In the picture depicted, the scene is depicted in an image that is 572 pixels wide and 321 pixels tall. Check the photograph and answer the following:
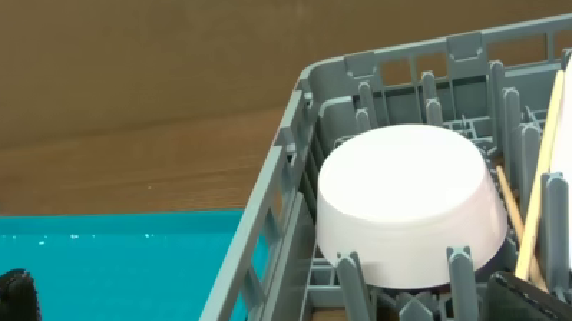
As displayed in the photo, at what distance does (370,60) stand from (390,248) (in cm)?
24.1

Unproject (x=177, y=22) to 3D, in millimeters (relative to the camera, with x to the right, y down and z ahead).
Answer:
(-151, -191, 623)

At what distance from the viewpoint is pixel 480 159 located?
0.908ft

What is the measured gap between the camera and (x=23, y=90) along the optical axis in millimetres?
741

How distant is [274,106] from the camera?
66.3cm

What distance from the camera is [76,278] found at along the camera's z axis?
0.428m

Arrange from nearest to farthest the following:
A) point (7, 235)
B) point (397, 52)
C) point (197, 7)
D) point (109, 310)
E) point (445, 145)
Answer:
point (445, 145) < point (109, 310) < point (397, 52) < point (7, 235) < point (197, 7)

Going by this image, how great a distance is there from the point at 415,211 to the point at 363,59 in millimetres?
234

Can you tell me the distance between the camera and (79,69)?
0.696 meters

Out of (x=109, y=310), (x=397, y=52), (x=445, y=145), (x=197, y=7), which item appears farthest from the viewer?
(x=197, y=7)

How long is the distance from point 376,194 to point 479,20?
382 mm

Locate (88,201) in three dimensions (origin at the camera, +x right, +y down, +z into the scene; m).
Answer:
(-0.243, 0.050, 0.563)

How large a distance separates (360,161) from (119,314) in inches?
9.09

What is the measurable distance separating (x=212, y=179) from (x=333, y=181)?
0.261 meters

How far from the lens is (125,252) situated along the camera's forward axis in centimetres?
44.4

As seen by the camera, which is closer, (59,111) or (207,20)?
(207,20)

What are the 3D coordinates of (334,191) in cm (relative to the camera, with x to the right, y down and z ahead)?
(2.9, 1.8, 28.3)

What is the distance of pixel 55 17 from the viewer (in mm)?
657

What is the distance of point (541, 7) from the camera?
53.3 centimetres

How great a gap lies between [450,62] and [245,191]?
23.7cm

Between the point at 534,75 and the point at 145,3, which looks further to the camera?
the point at 145,3

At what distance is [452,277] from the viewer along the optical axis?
24.9 cm

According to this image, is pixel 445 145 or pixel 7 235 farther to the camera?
pixel 7 235
